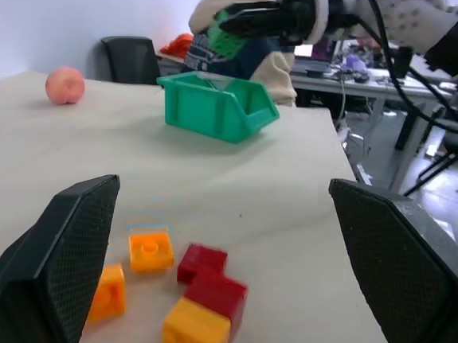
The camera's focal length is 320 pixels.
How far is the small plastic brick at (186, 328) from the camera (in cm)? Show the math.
True span ≈ 3.5 cm
Endpoints: (163, 327), (229, 330)
Apparent span = √((229 − 163)² + (330 − 327)²) = 66 px
Depth = focal length × true span ÷ apparent span = 320 × 3.5 ÷ 66 = 17.0 cm
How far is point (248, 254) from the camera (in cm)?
26.6
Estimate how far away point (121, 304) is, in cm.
20.0
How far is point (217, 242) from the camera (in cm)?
27.6
